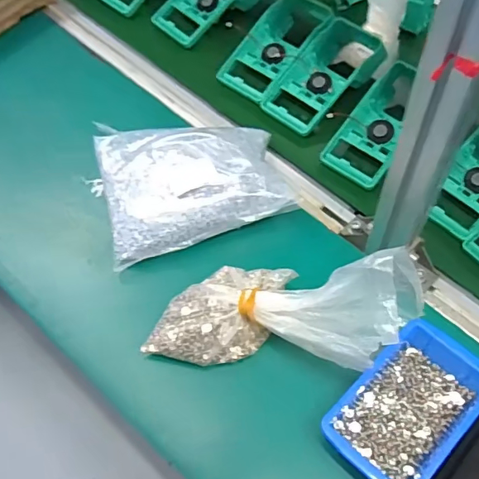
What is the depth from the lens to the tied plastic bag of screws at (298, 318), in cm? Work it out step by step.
Opposite edges: (145, 342), (422, 311)
Real size across the view ≈ 26.2 cm
Size in pixels = √((422 − 145)² + (342 − 311)²) = 279 px
Focal length ≈ 490 px
Depth = focal length × real size ÷ size in pixels = 490 × 26.2 ÷ 279 = 46.0 cm
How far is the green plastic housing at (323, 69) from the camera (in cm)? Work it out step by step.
Opposite edges: (277, 121), (367, 31)
Real size across the view ≈ 17.1 cm
Size in pixels = √((367 − 277)² + (121 − 31)²) = 127 px
Depth = focal length × real size ÷ size in pixels = 490 × 17.1 ÷ 127 = 66.0 cm
